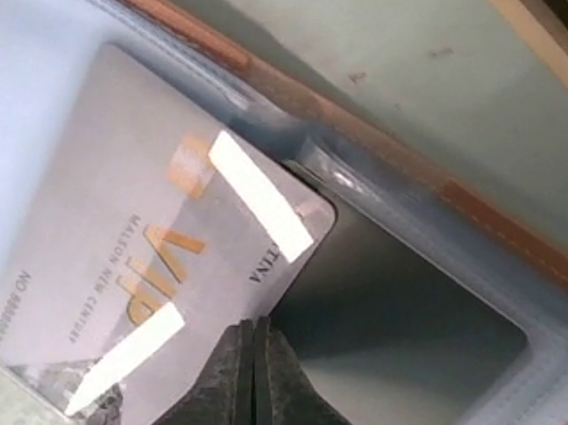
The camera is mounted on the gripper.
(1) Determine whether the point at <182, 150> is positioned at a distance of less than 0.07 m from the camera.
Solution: No.
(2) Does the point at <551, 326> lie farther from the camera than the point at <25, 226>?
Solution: No.
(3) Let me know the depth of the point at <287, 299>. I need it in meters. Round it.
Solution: 0.15 m.
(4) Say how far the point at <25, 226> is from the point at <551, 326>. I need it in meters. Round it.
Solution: 0.11 m.
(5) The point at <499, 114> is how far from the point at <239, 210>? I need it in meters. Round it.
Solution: 0.05 m.
